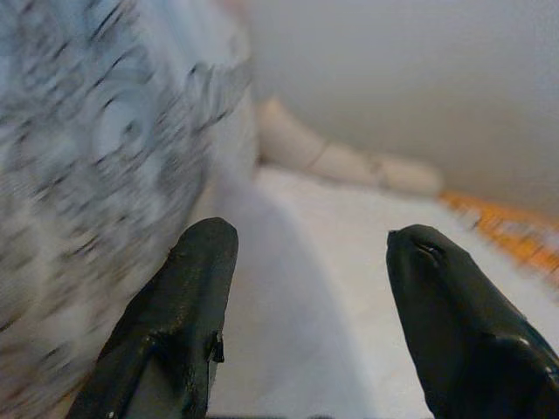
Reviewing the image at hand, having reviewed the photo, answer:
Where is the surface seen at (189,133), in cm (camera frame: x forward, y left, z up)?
(25.0, 6.6, 5.4)

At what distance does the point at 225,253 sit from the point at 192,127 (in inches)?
7.58

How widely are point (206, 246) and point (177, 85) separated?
17.4 cm

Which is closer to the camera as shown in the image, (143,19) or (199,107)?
(143,19)

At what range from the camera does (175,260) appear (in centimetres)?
7.4

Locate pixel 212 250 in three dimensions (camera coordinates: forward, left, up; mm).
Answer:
(81, 16, -9)

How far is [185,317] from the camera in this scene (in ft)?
0.208

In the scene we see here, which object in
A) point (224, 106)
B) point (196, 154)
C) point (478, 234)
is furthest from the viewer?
point (478, 234)

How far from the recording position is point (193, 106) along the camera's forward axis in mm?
260

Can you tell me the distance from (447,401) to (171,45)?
0.220 m

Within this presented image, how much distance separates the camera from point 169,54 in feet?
0.685

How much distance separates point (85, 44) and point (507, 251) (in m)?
1.130

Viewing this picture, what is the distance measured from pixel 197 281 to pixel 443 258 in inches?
2.06

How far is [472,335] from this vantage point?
2.49 inches

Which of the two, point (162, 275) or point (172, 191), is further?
point (172, 191)

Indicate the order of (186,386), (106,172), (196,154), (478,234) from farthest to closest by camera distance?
(478,234) > (196,154) > (106,172) > (186,386)

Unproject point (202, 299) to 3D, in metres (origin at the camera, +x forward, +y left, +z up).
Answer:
(0.069, 0.015, -0.017)

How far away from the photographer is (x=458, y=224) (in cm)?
107.8

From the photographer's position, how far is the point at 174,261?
7.4 cm

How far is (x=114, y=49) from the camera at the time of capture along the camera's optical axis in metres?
0.150

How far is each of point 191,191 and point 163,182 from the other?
58 millimetres

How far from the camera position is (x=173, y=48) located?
0.215 m

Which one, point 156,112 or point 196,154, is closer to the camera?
point 156,112
